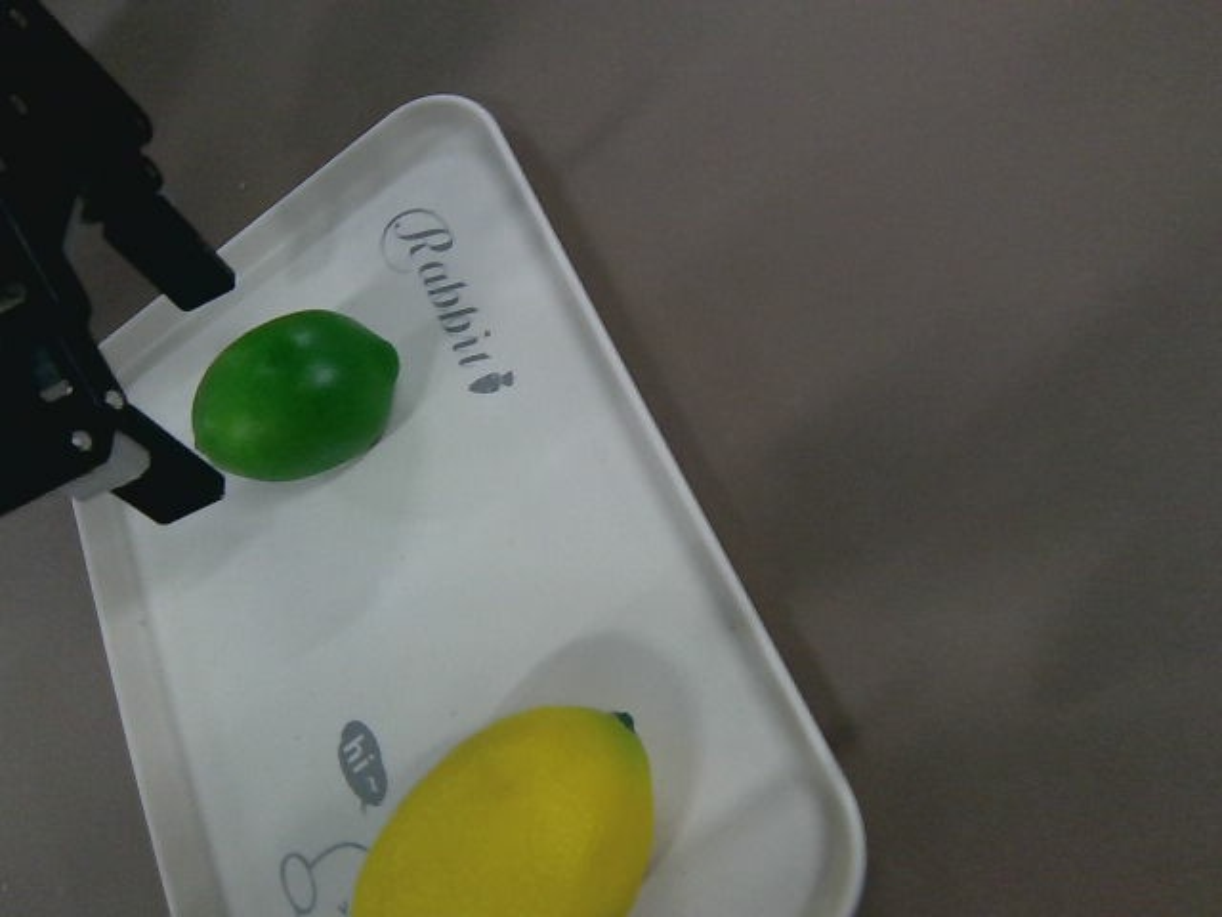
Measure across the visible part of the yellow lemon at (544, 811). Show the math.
Actual size ≈ 6.9 cm
Endpoints: (398, 811), (653, 811)
Apparent size = 653 − 398 = 255 px
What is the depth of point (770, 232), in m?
0.28
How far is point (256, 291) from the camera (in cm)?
35.5
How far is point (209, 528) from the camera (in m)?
0.34
